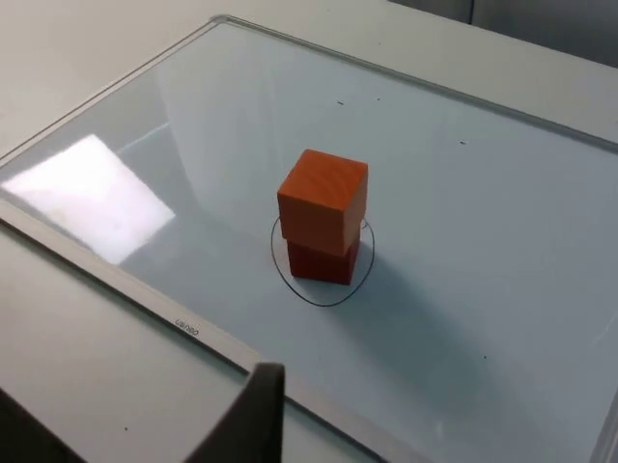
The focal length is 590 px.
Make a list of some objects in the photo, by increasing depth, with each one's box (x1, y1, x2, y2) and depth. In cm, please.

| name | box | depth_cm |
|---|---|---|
| orange cube | [277, 150, 368, 258] | 39.1 |
| whiteboard | [0, 23, 618, 463] | 44.1 |

